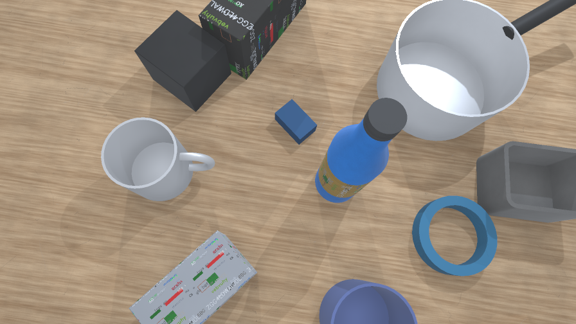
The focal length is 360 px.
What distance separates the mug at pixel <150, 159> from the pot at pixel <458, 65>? 47.7cm.
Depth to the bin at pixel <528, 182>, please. 50.3cm.
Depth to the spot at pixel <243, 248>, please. 46.6cm.
